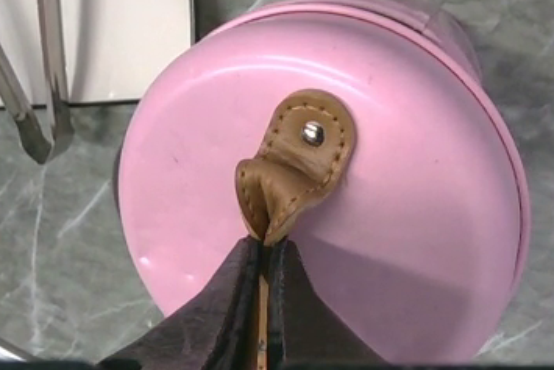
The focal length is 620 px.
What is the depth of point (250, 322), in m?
0.102
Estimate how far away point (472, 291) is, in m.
0.142
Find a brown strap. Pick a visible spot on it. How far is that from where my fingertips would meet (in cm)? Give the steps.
Where the fingertips would meet: at (265, 252), depth: about 14.9 cm
Brown strap: at (298, 164), depth: about 13.7 cm
Ahead = object depth - fingertip depth = 13.7 - 14.9 = -1.2 cm
Right of the fingertips: about 0.8 cm
Down from the fingertips: about -2.1 cm
Total distance = sqrt(ahead^2 + right^2 + down^2) = sqrt((-1.2)^2 + 0.8^2 + (-2.1)^2) = 2.5 cm
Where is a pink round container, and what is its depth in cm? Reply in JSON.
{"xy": [412, 250], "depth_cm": 14.2}
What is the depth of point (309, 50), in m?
0.135
